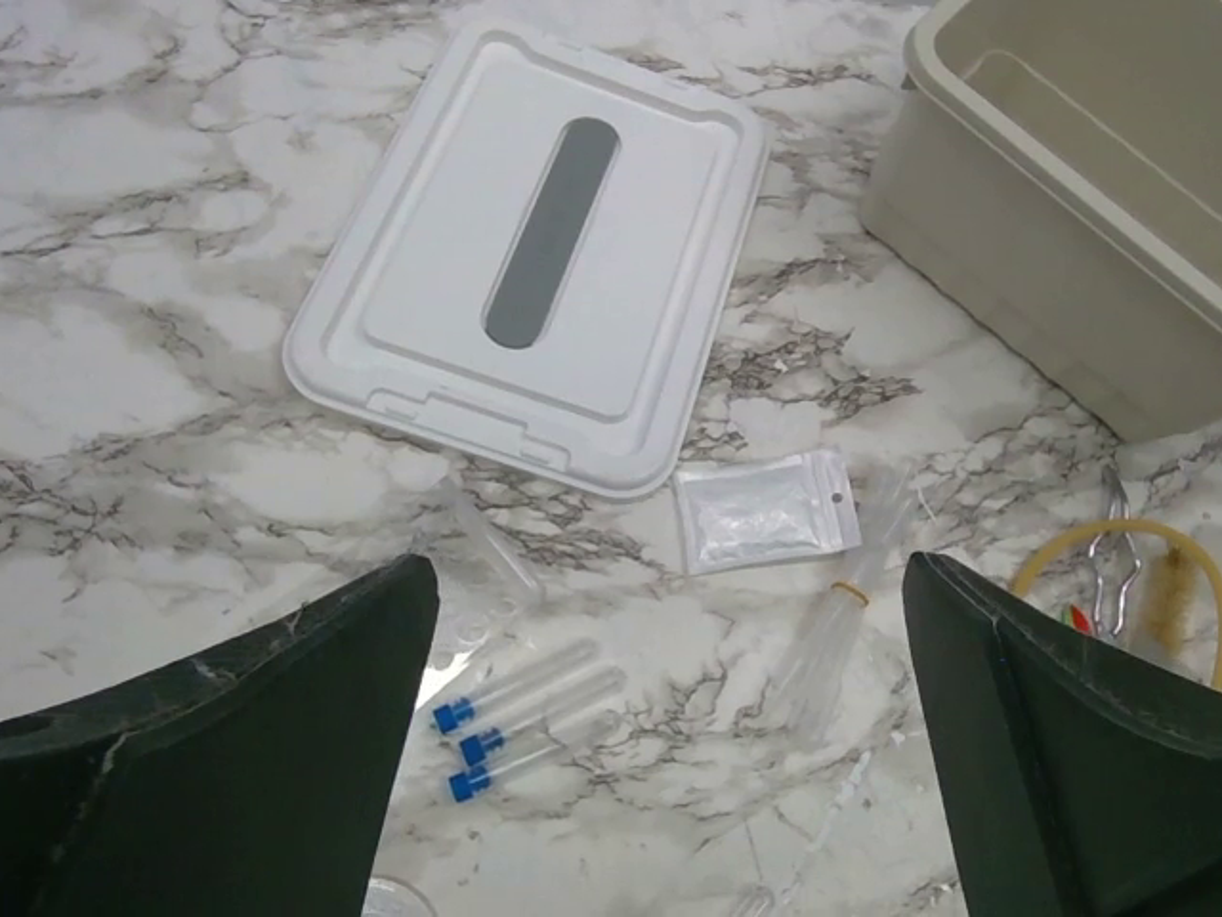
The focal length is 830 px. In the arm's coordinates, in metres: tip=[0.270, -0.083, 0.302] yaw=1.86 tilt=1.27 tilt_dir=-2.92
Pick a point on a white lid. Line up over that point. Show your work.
White lid: pixel (506, 325)
Where the gripper would land: (572, 726)
Gap right in the picture ≈ -0.050 m
Gap up in the picture ≈ 0.209 m
Picture right, in the arm's axes = (cos(yaw), sin(yaw)) = (cos(1.86), sin(1.86)) = (-0.285, 0.958)
Picture up, in the arm's axes = (-sin(yaw), cos(yaw)) = (-0.958, -0.285)
Move = gap right · picture right + gap up · picture up = -0.050 · (-0.285, 0.958) + 0.209 · (-0.958, -0.285) = (-0.186, -0.107) m
Target = tip + move = (0.270, -0.083) + (-0.186, -0.107) = (0.084, -0.190) m
Distance to move = √((-0.186)² + (-0.107)²) = 0.215 m
Lined up before the move (within 0.02 m)? 0.215 ≥ 0.02, so no
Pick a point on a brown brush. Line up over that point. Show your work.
Brown brush: pixel (1169, 591)
Where the gripper would land: (572, 726)
Gap right in the picture ≈ 0.345 m
Gap up in the picture ≈ 0.080 m
Picture right, in the arm's axes = (cos(yaw), sin(yaw)) = (cos(1.86), sin(1.86)) = (-0.285, 0.958)
Picture up, in the arm's axes = (-sin(yaw), cos(yaw)) = (-0.958, -0.285)
Move = gap right · picture right + gap up · picture up = 0.345 · (-0.285, 0.958) + 0.080 · (-0.958, -0.285) = (-0.175, 0.308) m
Target = tip + move = (0.270, -0.083) + (-0.175, 0.308) = (0.095, 0.225) m
Distance to move = √((-0.175)² + 0.308²) = 0.354 m
Lined up before the move (within 0.02 m)? 0.354 ≥ 0.02, so no
